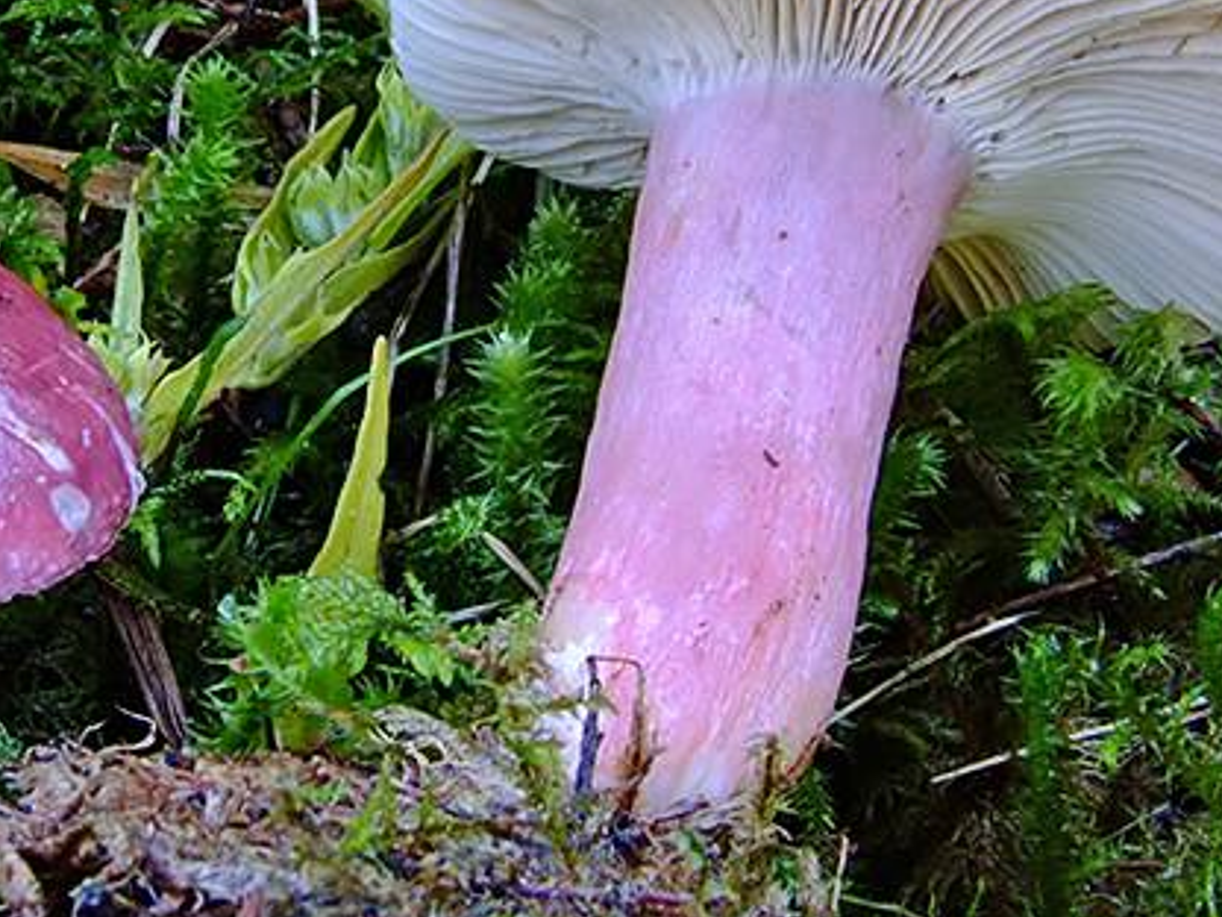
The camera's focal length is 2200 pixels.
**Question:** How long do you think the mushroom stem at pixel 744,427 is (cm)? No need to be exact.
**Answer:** 6 centimeters

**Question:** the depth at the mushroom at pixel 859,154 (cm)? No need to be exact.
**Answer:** 20 centimeters

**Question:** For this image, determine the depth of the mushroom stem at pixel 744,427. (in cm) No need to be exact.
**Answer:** 19 centimeters

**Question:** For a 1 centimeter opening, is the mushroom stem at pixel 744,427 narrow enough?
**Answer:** no

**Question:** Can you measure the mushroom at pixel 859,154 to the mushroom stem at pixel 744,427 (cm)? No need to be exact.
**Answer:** 3 centimeters

